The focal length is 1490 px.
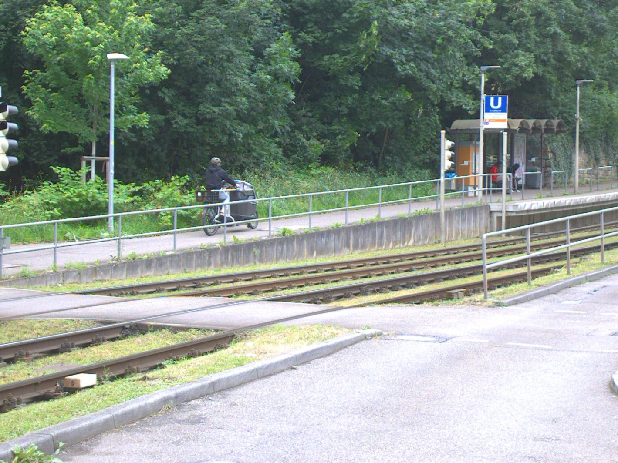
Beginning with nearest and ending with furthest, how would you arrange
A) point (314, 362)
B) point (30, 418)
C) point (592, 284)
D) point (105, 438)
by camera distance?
1. point (105, 438)
2. point (30, 418)
3. point (314, 362)
4. point (592, 284)

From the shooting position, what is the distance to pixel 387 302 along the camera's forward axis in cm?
2158

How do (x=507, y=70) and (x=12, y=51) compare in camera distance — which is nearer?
(x=12, y=51)

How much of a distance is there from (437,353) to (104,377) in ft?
12.1

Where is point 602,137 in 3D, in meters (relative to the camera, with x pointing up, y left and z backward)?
(3.98, -12.48, -63.45)

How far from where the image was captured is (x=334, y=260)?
112 ft

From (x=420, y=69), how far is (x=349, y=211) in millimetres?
8068

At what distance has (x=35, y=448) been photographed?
8784 mm

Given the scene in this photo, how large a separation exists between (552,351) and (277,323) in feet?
13.4

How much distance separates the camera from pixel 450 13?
1955 inches

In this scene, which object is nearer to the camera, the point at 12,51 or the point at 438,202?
the point at 12,51

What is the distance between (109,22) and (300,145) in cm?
1134

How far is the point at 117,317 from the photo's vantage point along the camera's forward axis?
1824cm

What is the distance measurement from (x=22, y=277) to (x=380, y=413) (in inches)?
593

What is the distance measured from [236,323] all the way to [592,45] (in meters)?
42.5

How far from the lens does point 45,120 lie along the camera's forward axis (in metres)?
40.4

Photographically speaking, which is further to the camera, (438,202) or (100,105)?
(438,202)

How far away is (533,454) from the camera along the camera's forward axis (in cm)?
955

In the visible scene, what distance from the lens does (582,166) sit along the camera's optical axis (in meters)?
62.1

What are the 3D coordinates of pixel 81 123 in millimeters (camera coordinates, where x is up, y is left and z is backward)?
(2655, 5649, -37090)

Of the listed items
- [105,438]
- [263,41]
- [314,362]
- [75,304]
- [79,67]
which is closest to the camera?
[105,438]

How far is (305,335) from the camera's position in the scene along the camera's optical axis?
15845 mm

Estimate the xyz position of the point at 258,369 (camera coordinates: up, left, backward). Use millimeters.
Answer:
(-1193, 439, -12962)
